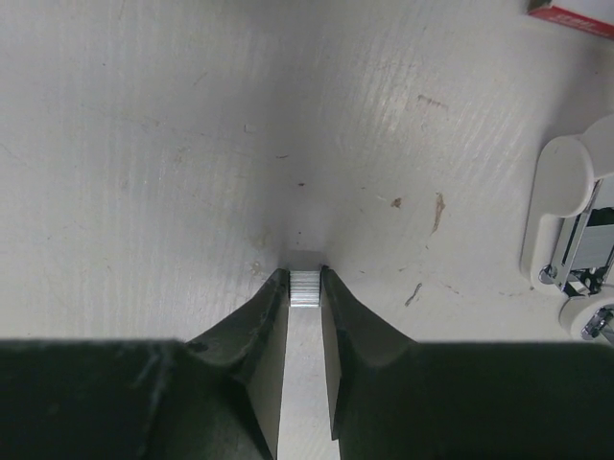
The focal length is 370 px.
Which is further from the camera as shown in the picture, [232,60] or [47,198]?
[47,198]

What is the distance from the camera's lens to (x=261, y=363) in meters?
0.072

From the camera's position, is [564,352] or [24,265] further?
[24,265]

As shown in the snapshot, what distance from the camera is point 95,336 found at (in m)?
0.166

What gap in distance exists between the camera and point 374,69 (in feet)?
0.377

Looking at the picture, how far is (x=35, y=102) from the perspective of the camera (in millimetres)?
119

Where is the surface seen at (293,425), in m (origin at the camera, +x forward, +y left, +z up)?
(0.196, 0.008, -0.102)

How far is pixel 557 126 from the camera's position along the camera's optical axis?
4.85 inches

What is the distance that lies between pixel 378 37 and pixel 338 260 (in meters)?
0.079

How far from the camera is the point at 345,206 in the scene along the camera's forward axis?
137 mm

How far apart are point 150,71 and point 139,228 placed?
5.7 centimetres

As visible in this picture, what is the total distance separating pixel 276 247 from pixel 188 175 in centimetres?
4.2

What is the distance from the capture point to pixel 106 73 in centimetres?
11.5

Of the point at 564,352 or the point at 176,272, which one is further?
the point at 176,272

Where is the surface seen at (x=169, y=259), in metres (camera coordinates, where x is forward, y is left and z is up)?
(0.147, 0.055, -0.010)

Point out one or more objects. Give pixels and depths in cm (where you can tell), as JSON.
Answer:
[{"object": "staples", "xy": [305, 288], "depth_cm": 15.3}, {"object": "red-and-white sleeve", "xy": [571, 13]}, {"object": "stapler", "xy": [567, 215], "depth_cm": 11.7}]

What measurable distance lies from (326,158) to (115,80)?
0.071 metres

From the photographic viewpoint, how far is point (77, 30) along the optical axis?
10.9cm
